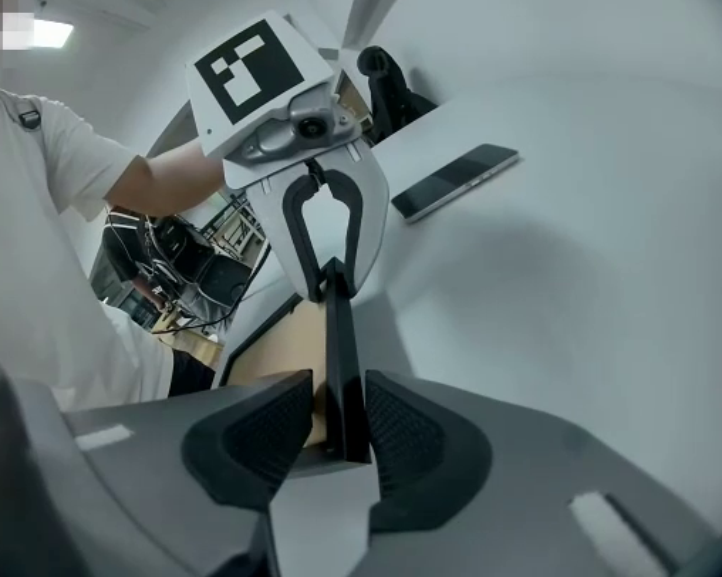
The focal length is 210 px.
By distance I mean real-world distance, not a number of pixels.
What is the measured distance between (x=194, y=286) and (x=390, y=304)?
1.26 meters

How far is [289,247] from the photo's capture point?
0.14 metres

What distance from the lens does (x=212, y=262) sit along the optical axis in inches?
41.28

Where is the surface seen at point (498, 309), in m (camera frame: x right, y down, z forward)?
(0.093, 0.015, 0.134)

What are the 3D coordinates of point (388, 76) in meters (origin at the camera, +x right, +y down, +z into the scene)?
(0.193, -1.232, 0.902)

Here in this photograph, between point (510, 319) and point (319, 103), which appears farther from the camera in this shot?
point (510, 319)

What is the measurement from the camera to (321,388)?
0.12 meters

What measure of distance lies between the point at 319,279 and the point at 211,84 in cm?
15.5

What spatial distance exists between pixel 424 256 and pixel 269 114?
17.5 cm

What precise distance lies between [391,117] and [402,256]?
127.9 cm

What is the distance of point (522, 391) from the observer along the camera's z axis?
0.322ft

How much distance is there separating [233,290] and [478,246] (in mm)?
1301

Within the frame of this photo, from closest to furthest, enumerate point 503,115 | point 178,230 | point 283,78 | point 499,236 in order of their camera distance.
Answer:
1. point 283,78
2. point 499,236
3. point 503,115
4. point 178,230

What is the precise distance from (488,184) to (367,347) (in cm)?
22.2

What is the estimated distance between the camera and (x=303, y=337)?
0.477ft

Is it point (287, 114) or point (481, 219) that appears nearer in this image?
point (287, 114)

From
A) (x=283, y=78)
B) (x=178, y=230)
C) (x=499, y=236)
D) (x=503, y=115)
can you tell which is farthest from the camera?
(x=178, y=230)

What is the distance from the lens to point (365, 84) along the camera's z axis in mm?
1581

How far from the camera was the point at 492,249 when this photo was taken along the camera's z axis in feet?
0.54

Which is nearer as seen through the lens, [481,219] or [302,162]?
[302,162]

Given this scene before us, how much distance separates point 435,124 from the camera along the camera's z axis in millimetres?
457

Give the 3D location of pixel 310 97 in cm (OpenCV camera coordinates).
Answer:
(-2.7, -11.0, 9.3)

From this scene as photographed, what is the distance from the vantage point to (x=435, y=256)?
196 mm
